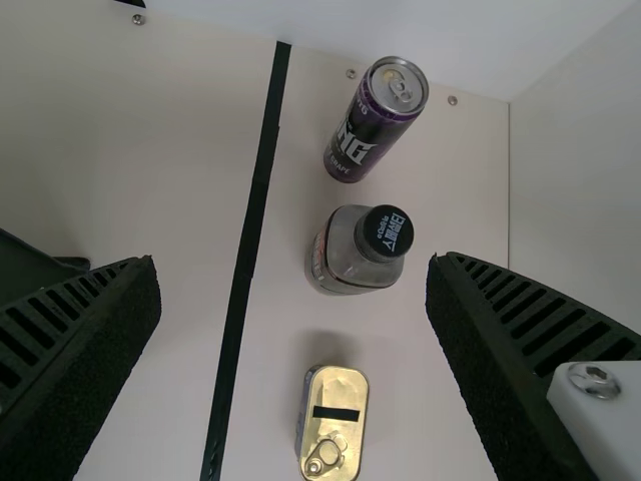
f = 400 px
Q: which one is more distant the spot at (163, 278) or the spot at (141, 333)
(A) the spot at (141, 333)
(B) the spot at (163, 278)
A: (B) the spot at (163, 278)
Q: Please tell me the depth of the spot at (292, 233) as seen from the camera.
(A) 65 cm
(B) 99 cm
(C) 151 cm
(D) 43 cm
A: (D) 43 cm
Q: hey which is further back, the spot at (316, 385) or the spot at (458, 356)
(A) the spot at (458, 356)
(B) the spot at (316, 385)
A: (B) the spot at (316, 385)
